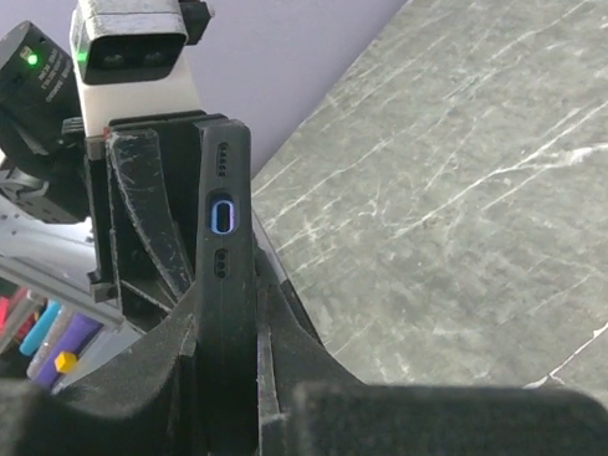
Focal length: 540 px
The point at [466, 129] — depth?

Roughly 52.2 cm.

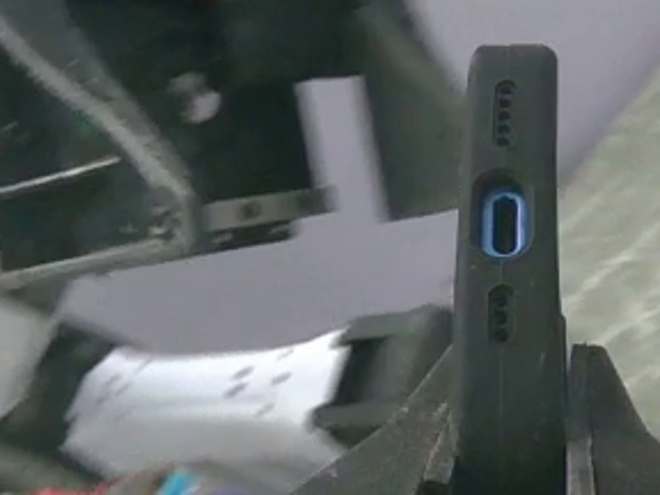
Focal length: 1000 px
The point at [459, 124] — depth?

Roughly 29.3 cm.

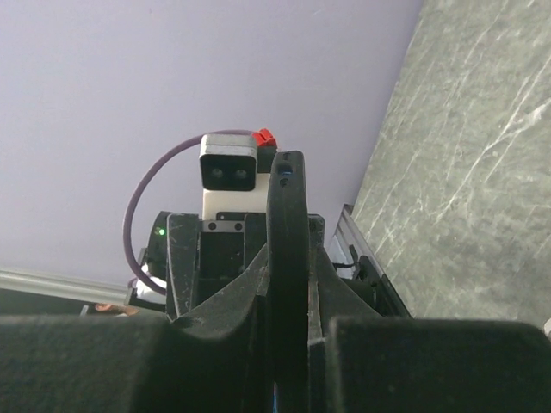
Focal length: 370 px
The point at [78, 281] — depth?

Roughly 83.2 cm.

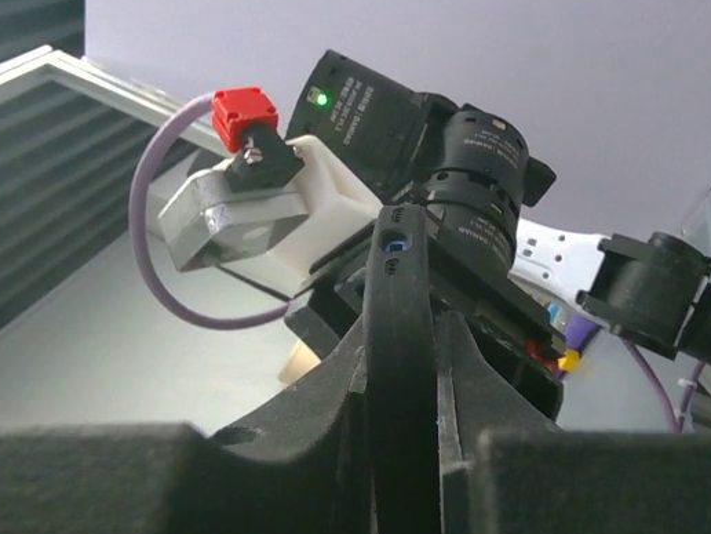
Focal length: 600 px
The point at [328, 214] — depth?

Roughly 22.7 cm.

